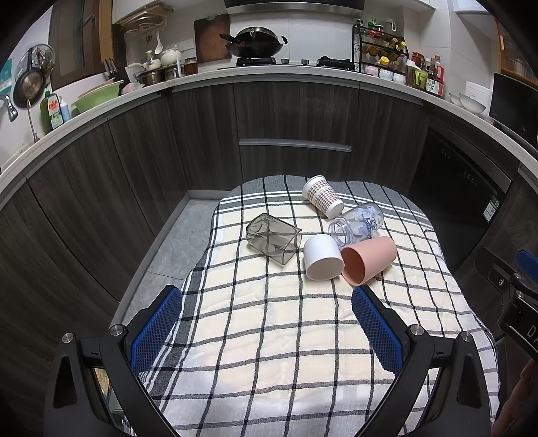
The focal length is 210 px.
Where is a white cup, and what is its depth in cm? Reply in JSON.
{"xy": [323, 263], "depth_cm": 33.1}
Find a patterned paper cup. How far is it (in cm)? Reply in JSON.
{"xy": [318, 192], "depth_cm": 47.4}
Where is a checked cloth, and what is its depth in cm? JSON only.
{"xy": [266, 351], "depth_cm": 27.5}
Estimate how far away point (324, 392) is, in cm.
22.0
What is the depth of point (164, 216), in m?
1.06
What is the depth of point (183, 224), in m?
1.21
